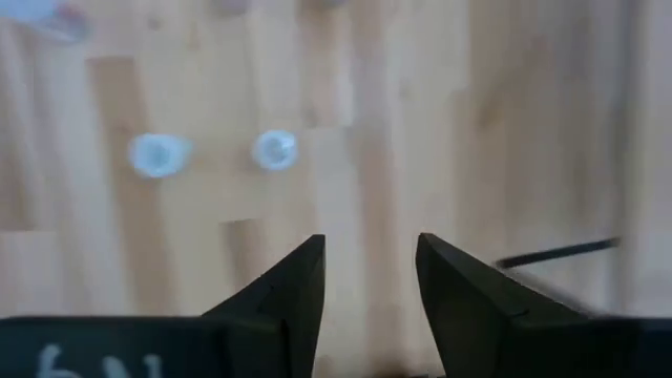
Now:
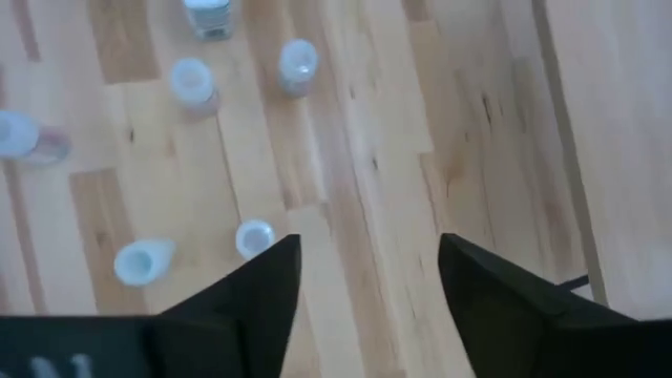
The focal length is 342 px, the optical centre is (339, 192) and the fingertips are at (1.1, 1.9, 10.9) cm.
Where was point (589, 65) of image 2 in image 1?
out of view
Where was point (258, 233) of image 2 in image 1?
[276, 146]
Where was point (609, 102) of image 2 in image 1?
out of view
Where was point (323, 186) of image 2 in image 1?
[350, 109]
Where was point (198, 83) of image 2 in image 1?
out of view
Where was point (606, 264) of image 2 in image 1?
[644, 231]
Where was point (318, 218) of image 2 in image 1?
[340, 142]
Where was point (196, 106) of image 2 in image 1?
[225, 2]
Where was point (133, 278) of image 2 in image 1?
[149, 169]
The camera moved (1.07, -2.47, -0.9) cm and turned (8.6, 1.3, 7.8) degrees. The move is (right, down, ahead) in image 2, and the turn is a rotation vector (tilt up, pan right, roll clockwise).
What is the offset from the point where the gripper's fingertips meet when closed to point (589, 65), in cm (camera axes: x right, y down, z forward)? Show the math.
In image 1: out of view, so can't triangulate
Depth by eye ≈ 25.8 cm
Right of the camera ≈ 19.1 cm
Down from the camera ≈ -9.7 cm
From the fingertips = (right, down, depth) − fingertips = (19.1, -9.7, 25.8) − (1.1, 1.9, 10.9) = (18.0, -11.6, 14.9) cm
Between the fingers? no
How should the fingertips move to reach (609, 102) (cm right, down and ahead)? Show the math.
In image 1: out of view, so can't triangulate
Depth by eye ≈ 26.1 cm
Right of the camera ≈ 20.9 cm
Down from the camera ≈ -7.0 cm
From the fingertips = (right, down, depth) − fingertips = (20.9, -7.0, 26.1) − (1.1, 1.9, 10.9) = (19.8, -8.9, 15.2) cm
Between the fingers? no
